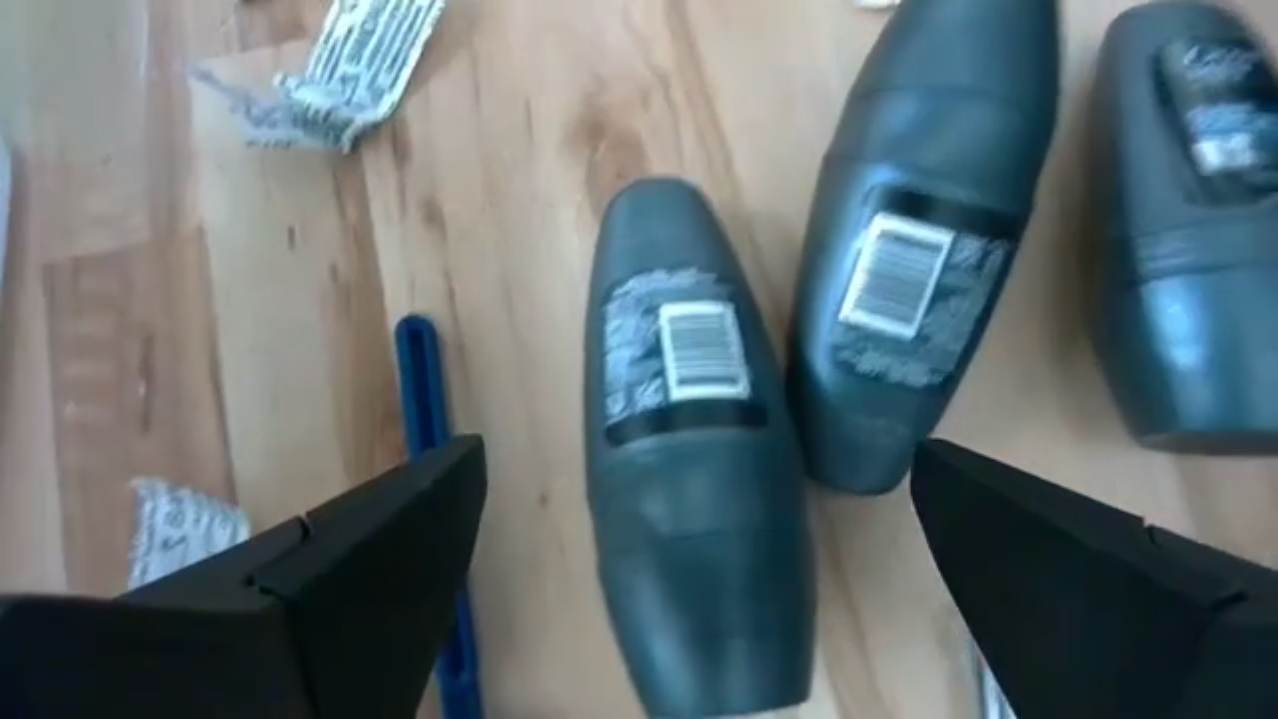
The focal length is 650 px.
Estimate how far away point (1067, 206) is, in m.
0.17
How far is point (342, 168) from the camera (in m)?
0.18
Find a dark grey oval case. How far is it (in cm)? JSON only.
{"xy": [687, 498], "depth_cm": 12.2}
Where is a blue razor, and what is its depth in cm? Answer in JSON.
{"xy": [418, 400], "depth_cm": 15.7}
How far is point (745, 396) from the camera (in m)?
0.13
